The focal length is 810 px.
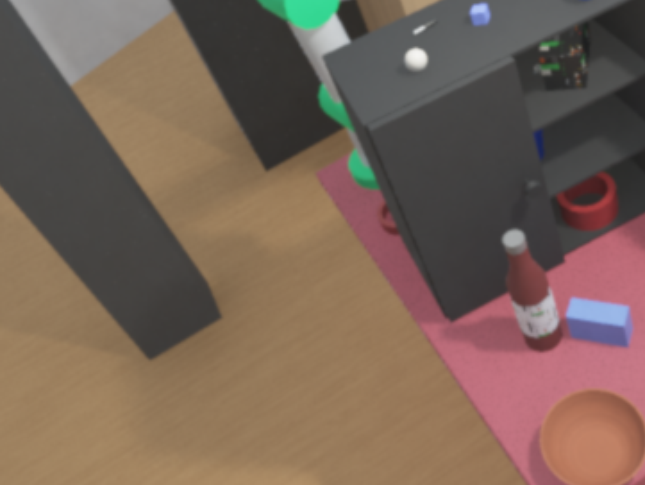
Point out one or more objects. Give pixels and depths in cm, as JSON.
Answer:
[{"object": "bowl", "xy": [594, 439], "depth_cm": 111.8}, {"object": "block", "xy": [599, 323], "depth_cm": 117.1}]

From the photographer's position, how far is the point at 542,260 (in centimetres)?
130.4

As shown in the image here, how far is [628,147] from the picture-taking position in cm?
124.3

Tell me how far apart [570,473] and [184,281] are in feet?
4.697

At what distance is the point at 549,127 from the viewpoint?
1.337 metres

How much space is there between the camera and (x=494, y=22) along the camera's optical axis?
3.636 ft

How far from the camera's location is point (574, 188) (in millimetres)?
1387

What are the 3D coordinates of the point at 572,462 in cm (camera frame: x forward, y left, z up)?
(110.9, -33.9, -29.5)

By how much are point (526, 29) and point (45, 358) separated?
6.552 feet

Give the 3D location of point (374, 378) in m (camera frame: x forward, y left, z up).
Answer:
(2.122, -0.138, -0.340)

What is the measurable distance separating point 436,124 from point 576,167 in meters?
0.318

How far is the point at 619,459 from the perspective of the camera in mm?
1088

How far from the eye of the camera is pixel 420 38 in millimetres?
1145

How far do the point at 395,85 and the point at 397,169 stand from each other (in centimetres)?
11.5

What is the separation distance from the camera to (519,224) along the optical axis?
1.236 meters
